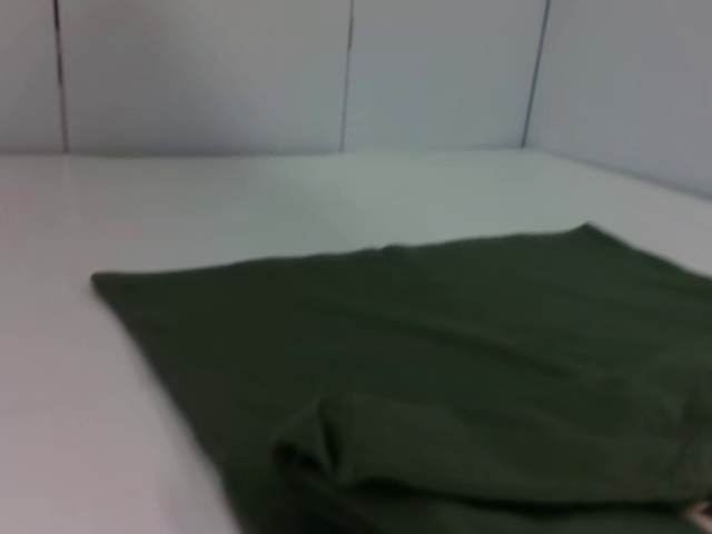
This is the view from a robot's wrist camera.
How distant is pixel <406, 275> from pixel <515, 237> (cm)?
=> They're about 18.1 cm apart.
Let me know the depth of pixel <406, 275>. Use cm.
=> Close to 56.5 cm.
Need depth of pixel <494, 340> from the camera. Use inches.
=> Somewhere near 18.1 in.
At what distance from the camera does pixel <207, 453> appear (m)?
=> Somewhere near 0.321 m.
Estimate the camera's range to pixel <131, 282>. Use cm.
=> It's 50.6 cm away.
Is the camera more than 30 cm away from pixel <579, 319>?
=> yes
